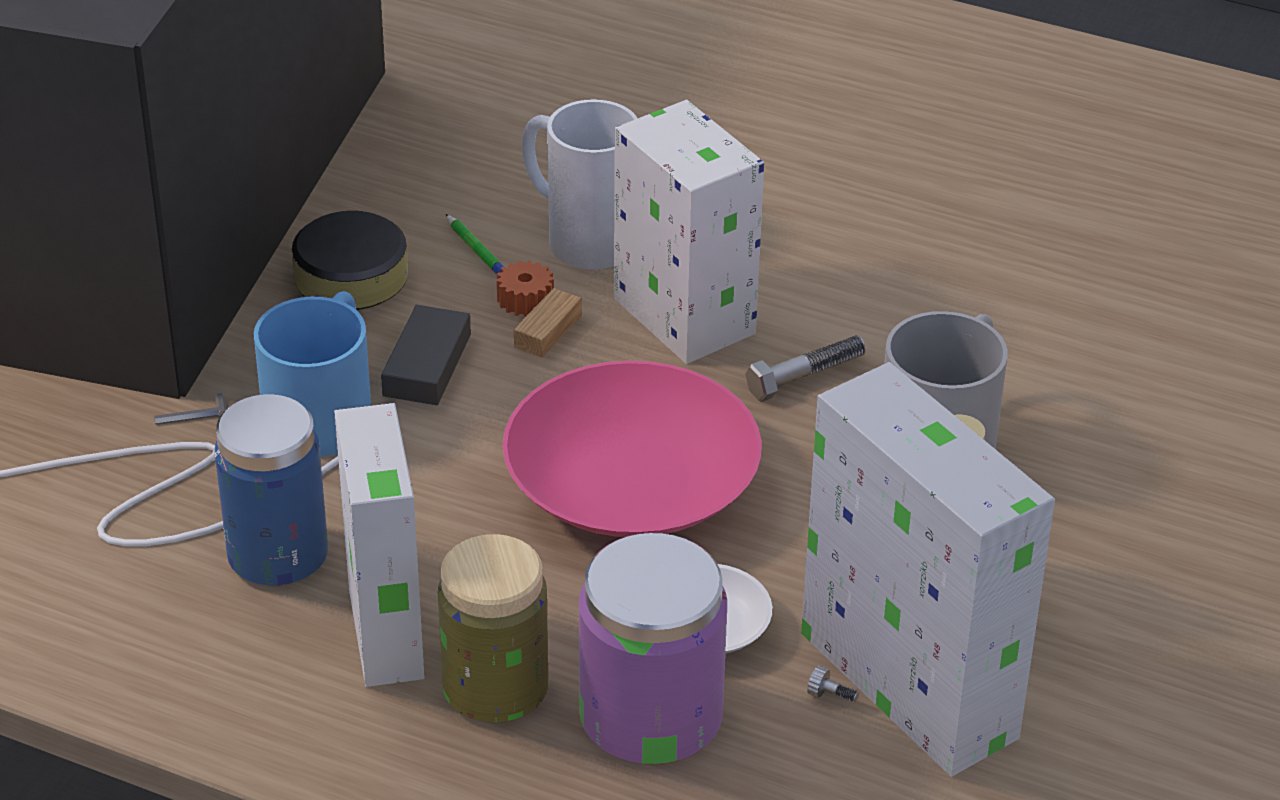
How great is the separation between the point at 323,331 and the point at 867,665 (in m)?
0.47

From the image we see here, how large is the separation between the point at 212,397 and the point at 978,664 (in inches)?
24.40

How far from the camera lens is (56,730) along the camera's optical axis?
1.70 m

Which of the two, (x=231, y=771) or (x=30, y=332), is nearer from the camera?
(x=231, y=771)

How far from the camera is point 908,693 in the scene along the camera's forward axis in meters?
1.68

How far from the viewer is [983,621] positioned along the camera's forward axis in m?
1.60

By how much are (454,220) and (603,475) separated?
1.012 feet

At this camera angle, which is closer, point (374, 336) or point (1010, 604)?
point (1010, 604)

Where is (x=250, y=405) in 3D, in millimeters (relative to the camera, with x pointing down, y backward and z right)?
(4, -1757, -251)

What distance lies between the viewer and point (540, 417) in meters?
1.89

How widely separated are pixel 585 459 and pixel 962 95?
549 mm

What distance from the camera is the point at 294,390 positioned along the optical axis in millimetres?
1858

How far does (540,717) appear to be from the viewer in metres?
1.71

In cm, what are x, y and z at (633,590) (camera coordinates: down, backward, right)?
(11.4, -162.7, -0.4)

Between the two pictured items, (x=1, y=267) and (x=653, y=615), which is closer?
(x=653, y=615)

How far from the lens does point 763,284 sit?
2.05m

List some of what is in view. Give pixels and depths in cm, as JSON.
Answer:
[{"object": "mug", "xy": [315, 358], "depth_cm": 193.4}, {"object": "can", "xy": [350, 257], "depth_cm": 201.2}]

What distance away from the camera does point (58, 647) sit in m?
1.75
